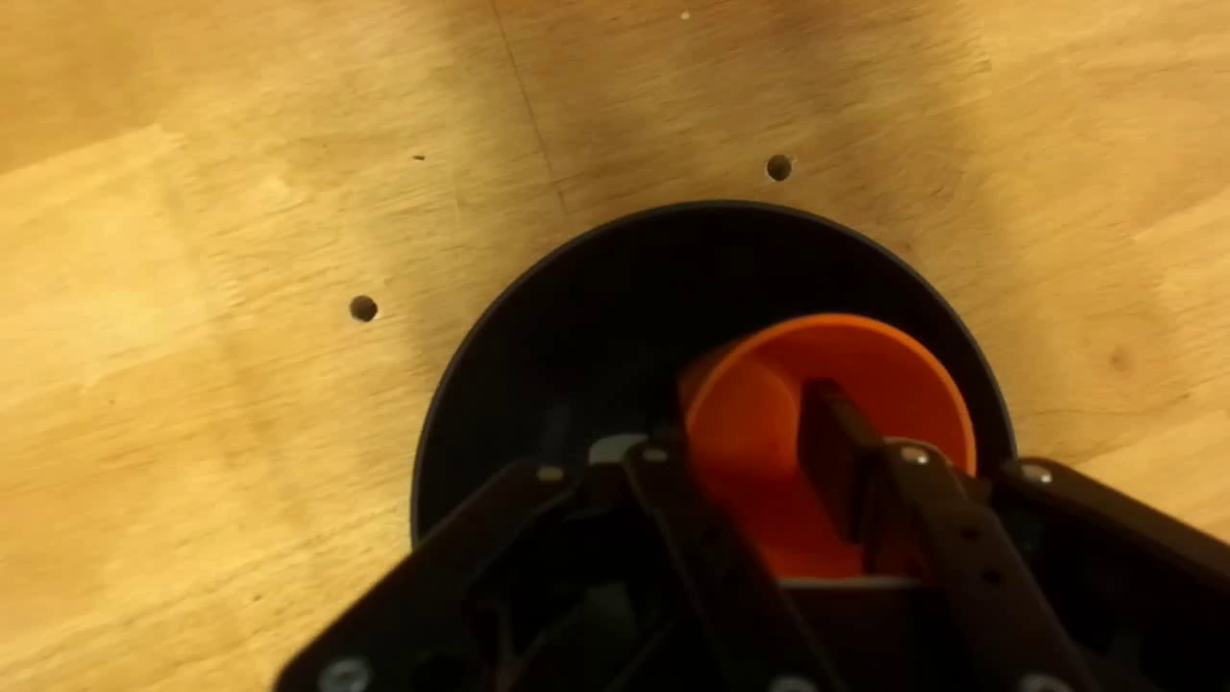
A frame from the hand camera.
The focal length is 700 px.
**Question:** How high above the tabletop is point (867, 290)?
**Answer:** 5.7 cm.

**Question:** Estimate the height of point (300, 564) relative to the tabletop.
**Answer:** 0.0 cm.

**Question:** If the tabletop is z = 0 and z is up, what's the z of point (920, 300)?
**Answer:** 6.6 cm.

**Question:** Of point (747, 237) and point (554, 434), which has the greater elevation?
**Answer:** Point (747, 237).

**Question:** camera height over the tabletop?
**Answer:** 26.1 cm.

